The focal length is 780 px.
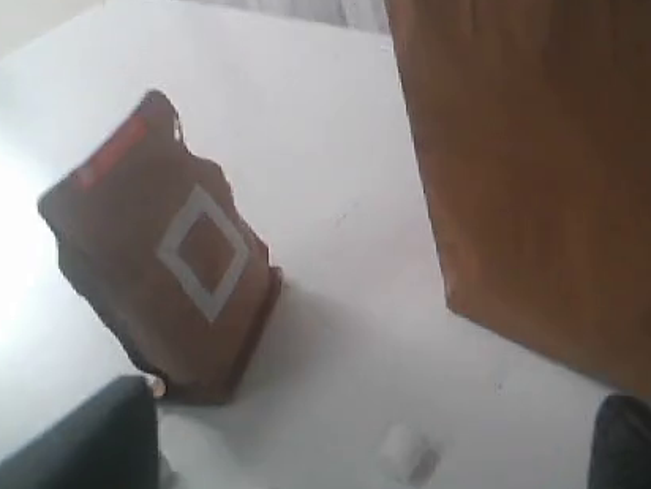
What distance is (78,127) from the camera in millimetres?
979

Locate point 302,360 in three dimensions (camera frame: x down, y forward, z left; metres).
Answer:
(0.082, 0.559, 0.016)

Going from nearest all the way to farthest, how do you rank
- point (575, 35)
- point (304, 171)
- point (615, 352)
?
point (575, 35)
point (615, 352)
point (304, 171)

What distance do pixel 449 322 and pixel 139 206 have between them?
223 millimetres

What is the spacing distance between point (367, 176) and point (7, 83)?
2.258 feet

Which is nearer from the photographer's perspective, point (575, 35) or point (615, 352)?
point (575, 35)

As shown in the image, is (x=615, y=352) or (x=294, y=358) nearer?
(x=615, y=352)

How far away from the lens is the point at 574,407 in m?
0.459

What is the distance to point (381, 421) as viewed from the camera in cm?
49.4

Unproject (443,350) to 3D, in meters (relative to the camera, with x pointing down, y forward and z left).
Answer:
(0.072, 0.526, -0.080)

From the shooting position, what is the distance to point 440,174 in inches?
17.44

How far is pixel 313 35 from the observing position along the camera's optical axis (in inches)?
39.75

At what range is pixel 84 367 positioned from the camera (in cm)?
62.1

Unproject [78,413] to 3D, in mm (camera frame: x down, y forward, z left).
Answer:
(22, 104, 32)

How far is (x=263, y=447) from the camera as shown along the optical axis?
50.7 cm

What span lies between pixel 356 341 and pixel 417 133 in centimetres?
18.2

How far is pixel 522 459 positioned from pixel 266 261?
26.6 cm

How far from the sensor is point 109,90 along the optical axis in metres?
1.043

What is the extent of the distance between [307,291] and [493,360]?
17.0cm

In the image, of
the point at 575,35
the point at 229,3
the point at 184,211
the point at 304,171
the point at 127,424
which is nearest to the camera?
the point at 127,424

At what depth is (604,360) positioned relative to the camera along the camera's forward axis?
1.414ft

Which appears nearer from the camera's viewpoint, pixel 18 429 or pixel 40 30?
pixel 18 429

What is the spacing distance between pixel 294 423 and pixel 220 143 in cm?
41.3
